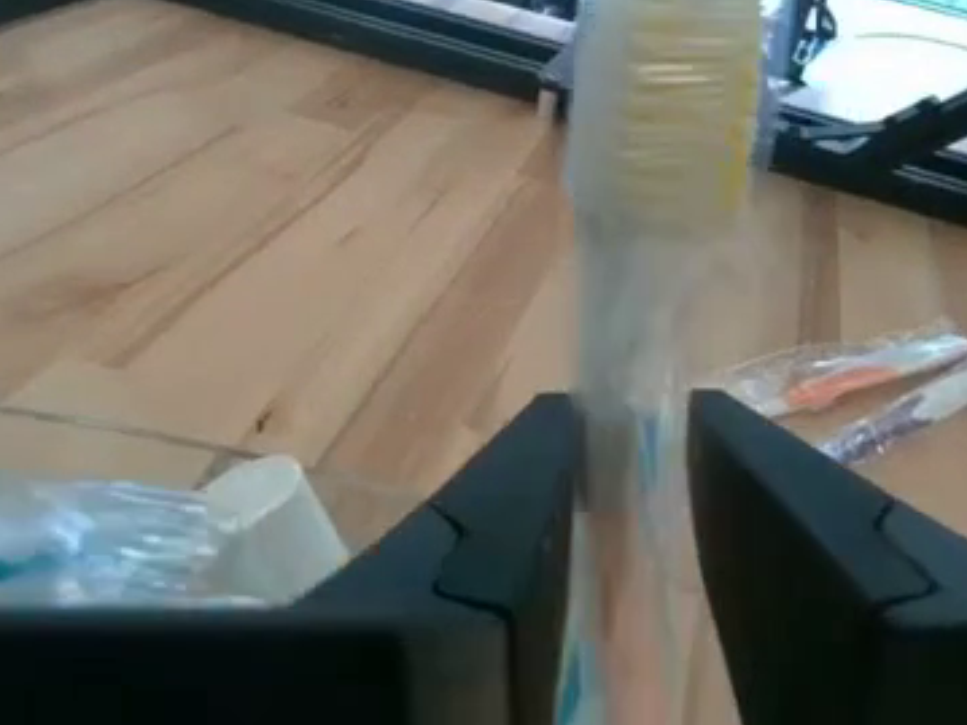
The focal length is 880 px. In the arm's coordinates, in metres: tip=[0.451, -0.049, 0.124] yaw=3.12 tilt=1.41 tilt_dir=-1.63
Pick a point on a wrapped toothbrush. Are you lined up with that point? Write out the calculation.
Wrapped toothbrush: pixel (674, 76)
Where the gripper would land if it went straight down: (638, 424)
Offset right in the picture ≈ -0.007 m, ignoring height (the point only appears right of the landing spot because of the viewpoint)
Offset up in the picture ≈ 0.003 m
Picture right, in the arm's axes = (cos(yaw), sin(yaw)) = (cos(3.12), sin(3.12)) = (-1.000, 0.022)
Picture up, in the arm's axes = (-sin(yaw), cos(yaw)) = (-0.022, -1.000)
Move = offset right × picture right + offset up × picture up = -0.007 × (-1.000, 0.022) + 0.003 × (-0.022, -1.000) = (0.007, -0.003) m
Target = tip + move = (0.451, -0.049) + (0.007, -0.003) = (0.458, -0.052) m
Distance to move = √(0.007² + (-0.003)²) = 0.008 m
Lined up (within 0.02 m)? 0.008 < 0.02, so yes
